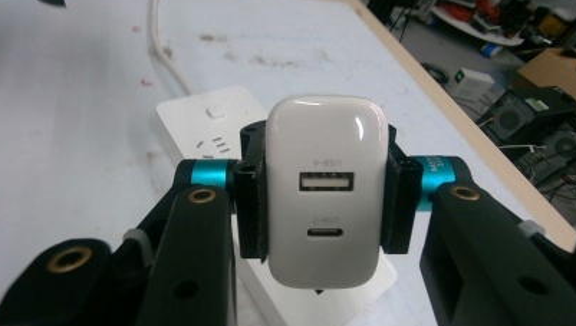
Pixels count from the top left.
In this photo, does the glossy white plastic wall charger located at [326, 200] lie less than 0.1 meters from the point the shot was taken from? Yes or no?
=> yes
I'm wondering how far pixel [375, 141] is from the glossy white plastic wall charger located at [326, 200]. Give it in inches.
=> about 0.8 inches
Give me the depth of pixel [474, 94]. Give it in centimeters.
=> about 184.2 centimeters
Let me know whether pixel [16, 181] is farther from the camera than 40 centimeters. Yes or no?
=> no
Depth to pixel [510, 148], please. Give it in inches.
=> about 53.9 inches
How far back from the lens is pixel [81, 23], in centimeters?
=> about 34.4 centimeters
